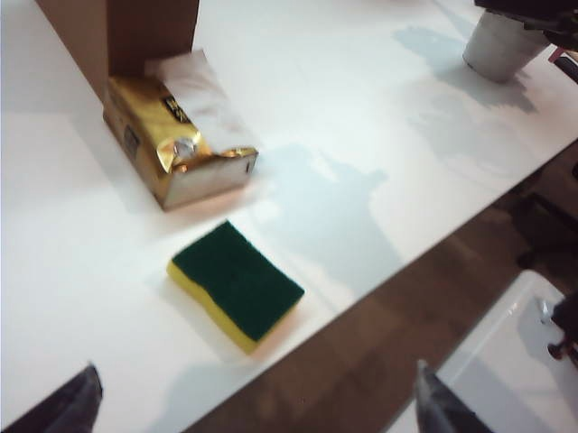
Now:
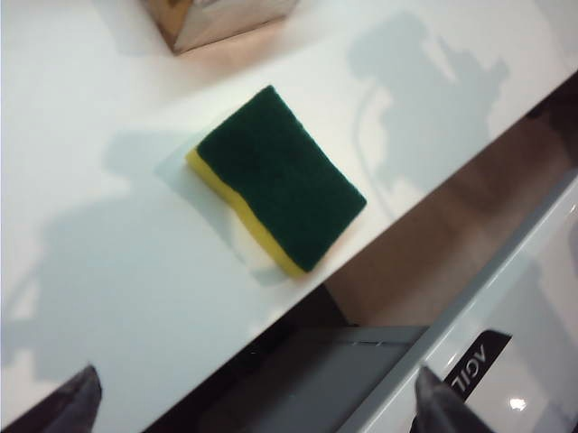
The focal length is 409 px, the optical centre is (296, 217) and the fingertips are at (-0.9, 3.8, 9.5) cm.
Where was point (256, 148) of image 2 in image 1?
[216, 257]
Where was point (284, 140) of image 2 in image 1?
[237, 252]
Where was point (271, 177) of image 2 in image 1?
[227, 276]
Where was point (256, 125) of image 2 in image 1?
[216, 243]
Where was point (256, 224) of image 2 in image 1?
[215, 308]
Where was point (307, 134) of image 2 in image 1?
[255, 248]
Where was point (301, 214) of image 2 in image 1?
[250, 299]
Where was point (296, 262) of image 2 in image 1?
[247, 334]
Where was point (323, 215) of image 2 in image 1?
[268, 299]
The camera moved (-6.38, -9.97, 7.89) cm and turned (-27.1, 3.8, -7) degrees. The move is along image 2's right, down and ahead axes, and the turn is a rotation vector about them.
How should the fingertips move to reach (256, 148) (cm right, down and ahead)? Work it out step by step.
Match in image 1: (216, 257)
Lens distortion: small
With the camera's turn undone = (216, 257) rotated by (27.1, -3.8, 7) degrees = (188, 42)
Parallax in y = 42 - 148 = -106 px
Pixels from centre = 42 - 217 = -175 px
Depth = (focal length * move down - pixels from centre * move ahead) / parallax = (409 * (-9.97) - (-175) * 7.89) / (-106) = (-4077.73 - (-1380.75)) / (-106) = -2696.98 / (-106) = 25.4 cm
Right of the camera = (x - centre x) * depth / focal length = (256 - 296) * 25.4 / 409 = -2.5 cm
Down from the camera = (y - centre y) * depth / focal length = (148 - 217) * 25.4 / 409 = -4.3 cm
From the fingertips = (right, down, depth) - fingertips = (-2.5, -4.3, 25.4) - (-0.9, 3.8, 9.5) = (-1.6, -8.1, 15.9) cm
Between the fingers? no
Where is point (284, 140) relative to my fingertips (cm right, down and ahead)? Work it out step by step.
Match in image 1: (237, 252)
Lens distortion: small
With the camera's turn undone = (237, 252) rotated by (27.1, -3.8, 7) degrees = (211, 39)
Parallax in y = 39 - 140 = -101 px
Pixels from centre = 39 - 217 = -178 px
Depth = (focal length * move down - pixels from centre * move ahead) / parallax = (409 * (-9.97) - (-178) * 7.89) / (-101) = (-4077.73 - (-1404.42)) / (-101) = -2673.31 / (-101) = 26.5 cm
Right of the camera = (x - centre x) * depth / focal length = (284 - 296) * 26.5 / 409 = -0.8 cm
Down from the camera = (y - centre y) * depth / focal length = (140 - 217) * 26.5 / 409 = -5.0 cm
From the fingertips = (right, down, depth) - fingertips = (-0.8, -5.0, 26.5) - (-0.9, 3.8, 9.5) = (0.1, -8.8, 17.0) cm
Between the fingers? no
